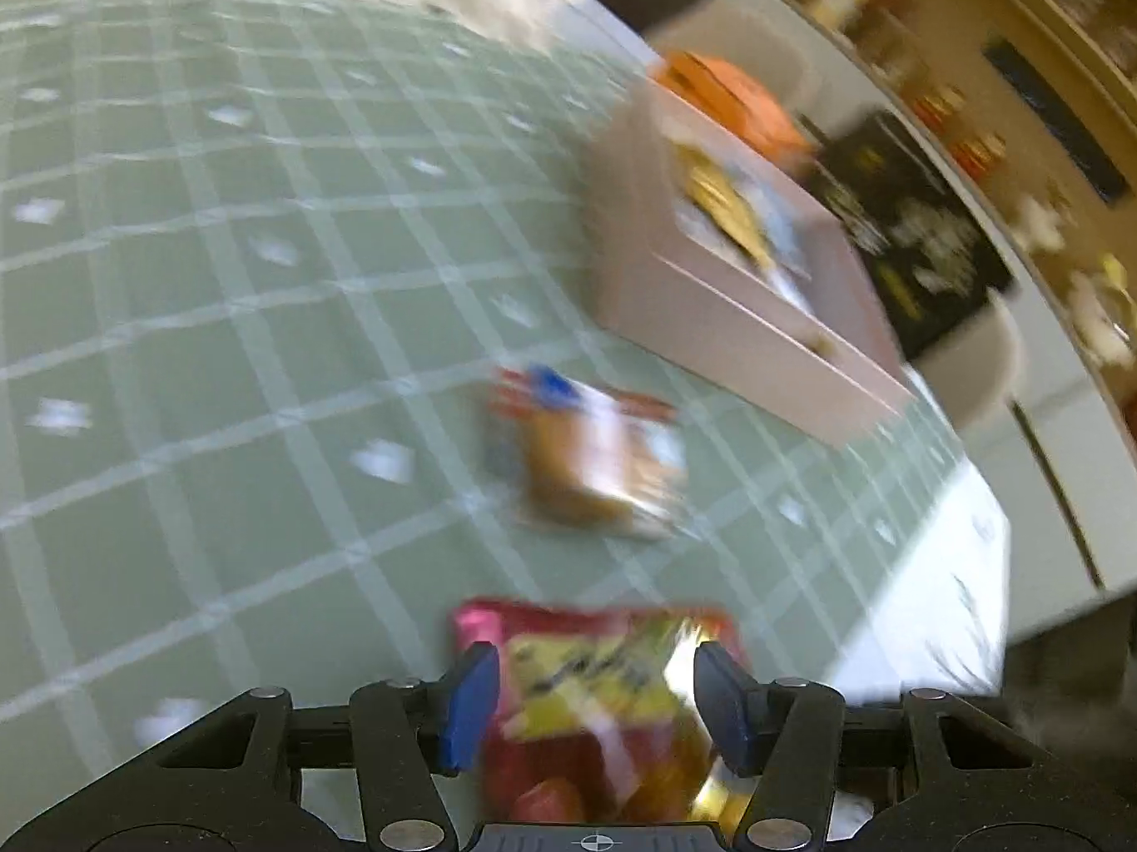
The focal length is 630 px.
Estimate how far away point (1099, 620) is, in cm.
165.9
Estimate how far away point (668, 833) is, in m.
0.062
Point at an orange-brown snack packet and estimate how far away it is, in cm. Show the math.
Pixel: (593, 463)
Edges: (566, 522), (602, 388)
Span in the image = √((602 − 566)² + (522 − 388)²) = 139 px
Physical span ≈ 5.3 cm
Depth = focal length × physical span ÷ span in the image = 630 × 5.3 ÷ 139 = 24.0 cm
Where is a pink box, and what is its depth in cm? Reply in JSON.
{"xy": [727, 322], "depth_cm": 29.6}
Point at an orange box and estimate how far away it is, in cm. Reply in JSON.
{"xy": [727, 97], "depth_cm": 46.7}
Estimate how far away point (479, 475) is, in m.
0.219
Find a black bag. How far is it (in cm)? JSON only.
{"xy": [918, 247], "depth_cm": 48.8}
